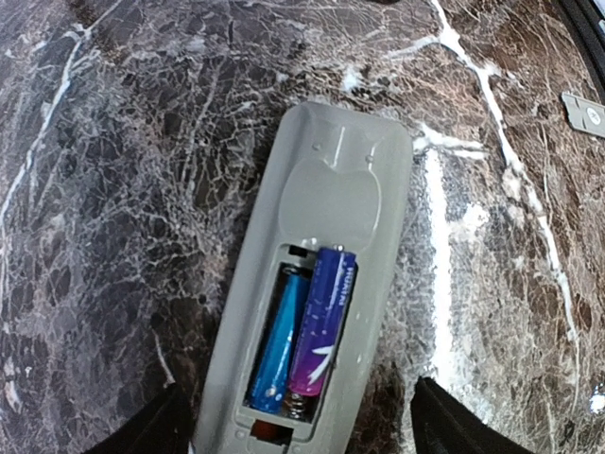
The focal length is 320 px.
Prompt: the dark blue battery seen at (331,290), width
Give it in centimetres. Answer in JSON.
Response: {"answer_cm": 1.0}

Prompt: Depth estimate for the dark blue battery seen at (331,290), please. Give it in centimetres. Answer in JSON.
Response: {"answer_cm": 8.7}

